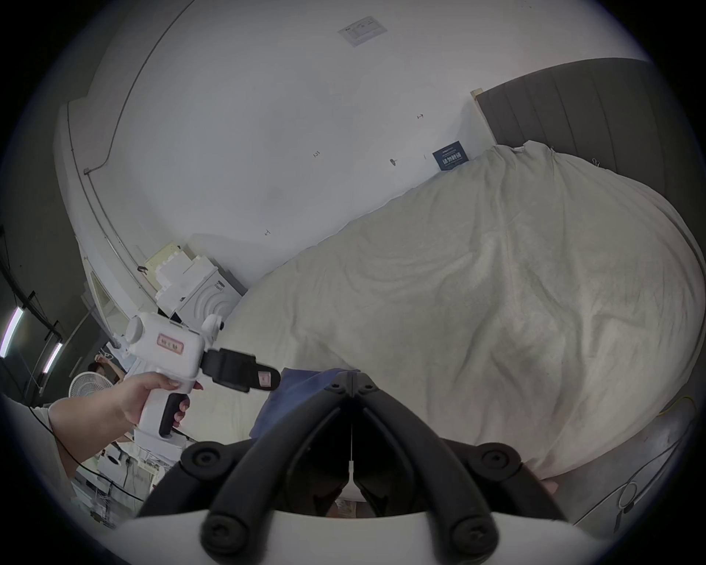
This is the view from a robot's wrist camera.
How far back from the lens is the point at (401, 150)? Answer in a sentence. The point at (401, 150) is at a depth of 98.4 cm.
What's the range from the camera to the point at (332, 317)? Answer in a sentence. The point at (332, 317) is at a depth of 52.4 cm.
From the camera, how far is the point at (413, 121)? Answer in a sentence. The point at (413, 121) sits 87.7 cm from the camera.
